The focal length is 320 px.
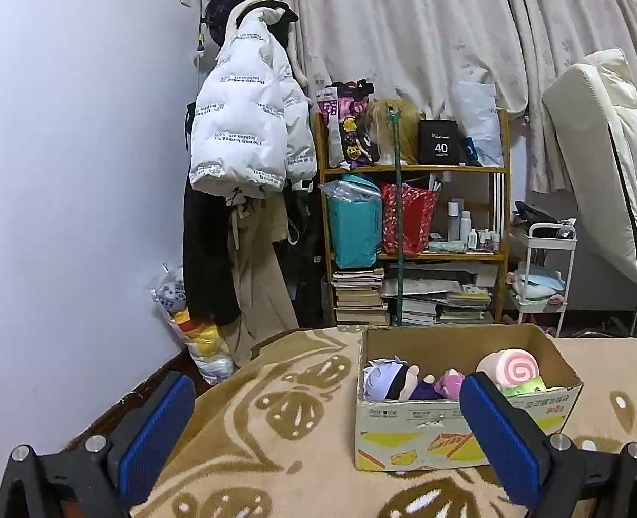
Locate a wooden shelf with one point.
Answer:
[454, 257]

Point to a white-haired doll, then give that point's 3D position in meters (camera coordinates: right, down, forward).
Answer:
(386, 377), at (0.084, 0.145, 0.364)

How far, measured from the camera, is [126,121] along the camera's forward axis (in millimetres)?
940

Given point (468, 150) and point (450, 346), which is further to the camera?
point (468, 150)

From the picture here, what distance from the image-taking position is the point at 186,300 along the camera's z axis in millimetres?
1058

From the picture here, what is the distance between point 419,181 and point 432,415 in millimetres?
972

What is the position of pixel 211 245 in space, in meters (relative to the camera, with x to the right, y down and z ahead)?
(-0.358, -0.047, 1.023)

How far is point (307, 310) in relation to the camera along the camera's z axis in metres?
1.290

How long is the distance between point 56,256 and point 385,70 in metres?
1.396

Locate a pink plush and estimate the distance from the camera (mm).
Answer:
(450, 382), 334 mm

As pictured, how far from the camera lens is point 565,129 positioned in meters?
0.859

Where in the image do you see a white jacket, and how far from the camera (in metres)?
[250, 117], 0.810 metres

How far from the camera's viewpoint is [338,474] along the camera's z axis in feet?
0.960

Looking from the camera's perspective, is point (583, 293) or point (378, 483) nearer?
point (378, 483)

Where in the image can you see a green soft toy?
(525, 388)

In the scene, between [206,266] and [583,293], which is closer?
[206,266]

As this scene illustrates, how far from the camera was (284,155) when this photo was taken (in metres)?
0.889

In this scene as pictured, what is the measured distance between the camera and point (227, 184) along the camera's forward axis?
32.28 inches

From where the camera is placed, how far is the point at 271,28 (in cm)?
100.8

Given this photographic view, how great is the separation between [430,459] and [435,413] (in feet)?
0.243

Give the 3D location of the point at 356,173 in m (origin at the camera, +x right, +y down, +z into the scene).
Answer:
(0.136, -0.311, 1.116)

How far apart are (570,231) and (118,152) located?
1580 millimetres

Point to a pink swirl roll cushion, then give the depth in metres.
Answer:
(512, 367), 0.315 metres
